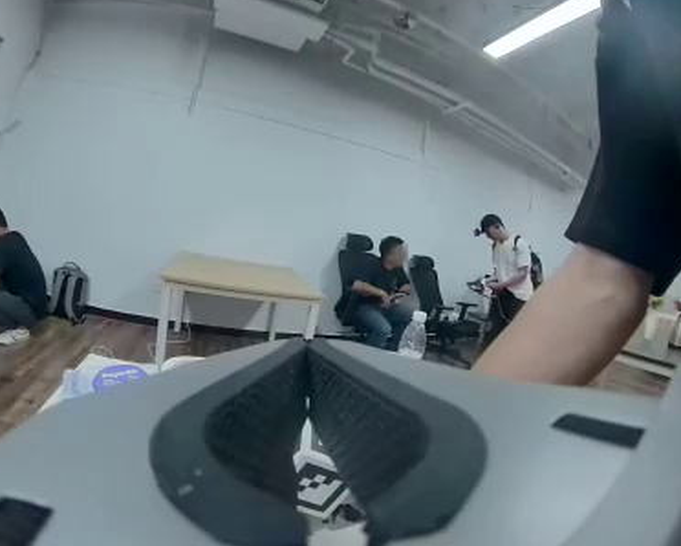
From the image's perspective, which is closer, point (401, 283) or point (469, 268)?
point (401, 283)

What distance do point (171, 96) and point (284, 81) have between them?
3.864 ft

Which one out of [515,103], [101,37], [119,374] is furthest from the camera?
[515,103]

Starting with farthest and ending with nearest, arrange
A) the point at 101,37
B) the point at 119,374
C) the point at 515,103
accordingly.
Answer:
the point at 515,103 > the point at 101,37 > the point at 119,374

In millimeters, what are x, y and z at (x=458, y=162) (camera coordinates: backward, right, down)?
(-3453, 1640, -1425)

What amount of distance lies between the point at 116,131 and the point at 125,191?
1.946ft

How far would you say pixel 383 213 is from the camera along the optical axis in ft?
10.15

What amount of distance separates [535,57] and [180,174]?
4363 mm

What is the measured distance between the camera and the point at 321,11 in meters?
1.79

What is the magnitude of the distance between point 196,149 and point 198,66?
872 millimetres

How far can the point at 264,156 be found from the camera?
2435mm

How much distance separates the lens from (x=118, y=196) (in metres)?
1.94

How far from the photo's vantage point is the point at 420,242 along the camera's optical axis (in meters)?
3.37

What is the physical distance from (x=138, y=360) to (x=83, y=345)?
454mm

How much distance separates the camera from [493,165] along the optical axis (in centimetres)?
376.3

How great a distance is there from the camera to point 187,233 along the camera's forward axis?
2286 millimetres

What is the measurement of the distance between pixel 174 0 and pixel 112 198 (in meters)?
2.16

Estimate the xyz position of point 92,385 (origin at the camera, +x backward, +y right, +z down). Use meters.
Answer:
(-0.412, -0.462, 0.250)

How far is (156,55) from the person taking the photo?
174.3 centimetres

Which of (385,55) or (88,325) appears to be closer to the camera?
(88,325)

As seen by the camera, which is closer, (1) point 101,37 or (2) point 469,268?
(1) point 101,37

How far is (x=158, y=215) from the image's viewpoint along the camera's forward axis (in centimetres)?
213.4

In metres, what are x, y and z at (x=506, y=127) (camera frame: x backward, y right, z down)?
(-2.899, 2.111, -1.665)
